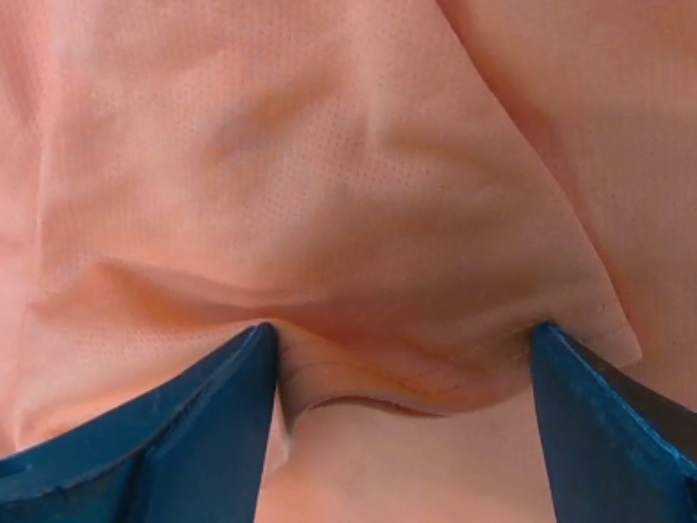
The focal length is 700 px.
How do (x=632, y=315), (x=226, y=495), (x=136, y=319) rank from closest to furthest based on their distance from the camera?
(x=226, y=495) < (x=632, y=315) < (x=136, y=319)

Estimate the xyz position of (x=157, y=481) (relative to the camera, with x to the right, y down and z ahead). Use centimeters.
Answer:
(-2.2, 2.5, 8.3)

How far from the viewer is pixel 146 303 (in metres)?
0.155

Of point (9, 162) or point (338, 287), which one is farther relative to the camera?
point (9, 162)

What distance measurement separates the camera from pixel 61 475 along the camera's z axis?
76 millimetres

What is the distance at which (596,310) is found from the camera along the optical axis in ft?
0.438

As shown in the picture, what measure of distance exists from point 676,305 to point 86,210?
0.400ft

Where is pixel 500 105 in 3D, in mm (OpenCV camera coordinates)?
(27, -28, 122)

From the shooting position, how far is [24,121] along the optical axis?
156 millimetres

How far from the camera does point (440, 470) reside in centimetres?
16.3

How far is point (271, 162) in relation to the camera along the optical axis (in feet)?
0.442

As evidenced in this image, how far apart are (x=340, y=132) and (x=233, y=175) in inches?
0.91

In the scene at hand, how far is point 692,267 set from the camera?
0.126 metres

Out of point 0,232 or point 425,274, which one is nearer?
point 425,274

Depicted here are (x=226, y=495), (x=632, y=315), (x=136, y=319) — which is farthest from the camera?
(x=136, y=319)

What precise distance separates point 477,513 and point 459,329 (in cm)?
5.1

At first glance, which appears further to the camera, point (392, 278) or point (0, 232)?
point (0, 232)

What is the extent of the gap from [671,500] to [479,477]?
94 millimetres

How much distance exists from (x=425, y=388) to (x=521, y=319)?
2.7 cm

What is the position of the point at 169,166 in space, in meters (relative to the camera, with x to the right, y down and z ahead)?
(-0.035, -0.019, 0.141)

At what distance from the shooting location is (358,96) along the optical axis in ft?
0.414

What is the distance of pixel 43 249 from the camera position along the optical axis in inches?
6.21
